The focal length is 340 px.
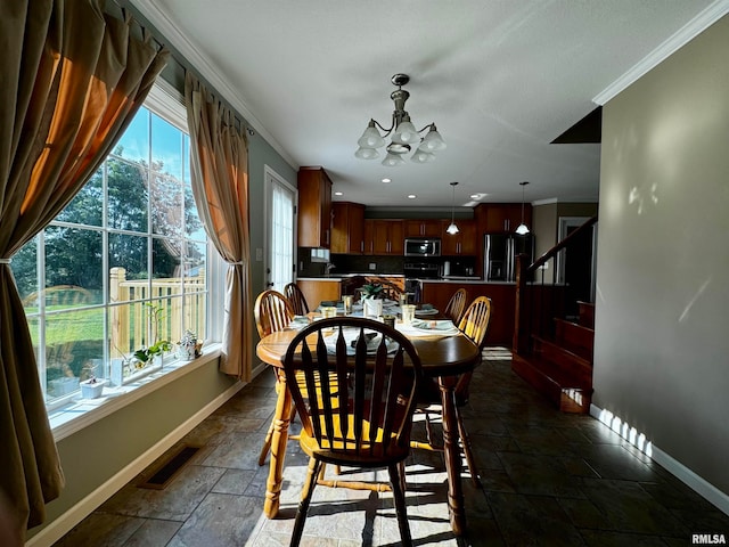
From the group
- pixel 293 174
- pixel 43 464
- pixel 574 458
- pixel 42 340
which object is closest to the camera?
pixel 43 464

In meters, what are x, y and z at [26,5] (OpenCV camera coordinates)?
(-1.03, -0.82, 1.03)

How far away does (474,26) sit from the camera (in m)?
1.76

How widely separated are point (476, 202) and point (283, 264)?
435 cm

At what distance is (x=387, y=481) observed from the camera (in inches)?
68.4

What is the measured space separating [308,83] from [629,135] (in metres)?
2.20

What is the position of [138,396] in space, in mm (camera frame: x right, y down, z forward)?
(-1141, 618, 1699)

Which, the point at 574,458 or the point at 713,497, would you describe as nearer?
the point at 713,497

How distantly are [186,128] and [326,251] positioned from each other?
12.5 ft

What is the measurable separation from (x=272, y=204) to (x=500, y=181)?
134 inches

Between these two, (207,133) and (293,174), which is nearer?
(207,133)

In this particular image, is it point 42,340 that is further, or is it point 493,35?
point 493,35

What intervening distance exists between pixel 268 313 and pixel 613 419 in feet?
7.94

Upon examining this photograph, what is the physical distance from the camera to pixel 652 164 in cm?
204

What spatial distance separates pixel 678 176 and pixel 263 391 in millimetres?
3148

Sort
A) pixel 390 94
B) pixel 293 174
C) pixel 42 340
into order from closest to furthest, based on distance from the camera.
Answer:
pixel 42 340 → pixel 390 94 → pixel 293 174

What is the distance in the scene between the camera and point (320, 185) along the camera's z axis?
442 centimetres

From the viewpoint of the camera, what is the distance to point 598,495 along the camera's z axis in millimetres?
1644

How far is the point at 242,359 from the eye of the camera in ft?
8.49

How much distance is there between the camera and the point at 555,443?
2.12m

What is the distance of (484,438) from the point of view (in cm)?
218

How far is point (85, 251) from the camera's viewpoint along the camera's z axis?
154cm

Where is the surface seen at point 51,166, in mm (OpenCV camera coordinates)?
(-1069, -364, 1151)
